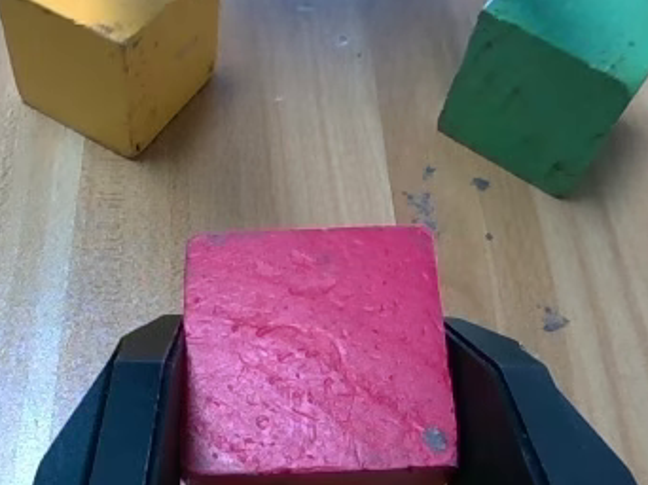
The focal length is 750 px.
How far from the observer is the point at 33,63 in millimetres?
191

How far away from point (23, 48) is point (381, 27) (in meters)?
0.11

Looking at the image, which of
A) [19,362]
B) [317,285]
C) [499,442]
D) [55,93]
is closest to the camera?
[499,442]

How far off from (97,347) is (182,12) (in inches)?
3.31

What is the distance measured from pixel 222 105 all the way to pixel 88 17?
2.03 inches

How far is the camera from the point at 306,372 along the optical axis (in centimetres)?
11.5

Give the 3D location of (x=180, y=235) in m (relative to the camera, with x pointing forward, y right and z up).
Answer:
(0.187, -0.036, 0.002)

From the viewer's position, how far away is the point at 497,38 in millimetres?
187

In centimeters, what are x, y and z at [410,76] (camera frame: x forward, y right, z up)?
(22.9, 2.5, 4.8)

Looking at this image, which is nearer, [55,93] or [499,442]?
[499,442]

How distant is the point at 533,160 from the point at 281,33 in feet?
0.28

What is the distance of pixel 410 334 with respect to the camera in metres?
0.12

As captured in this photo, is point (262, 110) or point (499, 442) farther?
point (262, 110)

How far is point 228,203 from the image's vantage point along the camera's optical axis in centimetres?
19.5

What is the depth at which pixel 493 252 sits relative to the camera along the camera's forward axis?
0.20 meters

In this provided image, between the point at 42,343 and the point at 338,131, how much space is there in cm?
9.9

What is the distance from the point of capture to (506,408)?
101mm

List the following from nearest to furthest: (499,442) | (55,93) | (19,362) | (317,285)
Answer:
(499,442) → (317,285) → (19,362) → (55,93)

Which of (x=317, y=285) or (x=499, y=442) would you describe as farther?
(x=317, y=285)

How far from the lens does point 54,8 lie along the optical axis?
172 millimetres

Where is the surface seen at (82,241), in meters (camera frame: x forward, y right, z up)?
(0.182, -0.060, 0.000)

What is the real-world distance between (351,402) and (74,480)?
0.04 meters

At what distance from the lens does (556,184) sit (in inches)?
8.10
